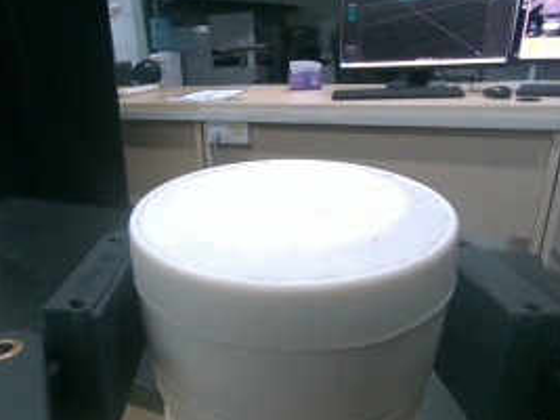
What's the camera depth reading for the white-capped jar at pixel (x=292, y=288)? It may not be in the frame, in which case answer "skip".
6.0 centimetres.

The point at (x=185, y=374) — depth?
7.0 centimetres.

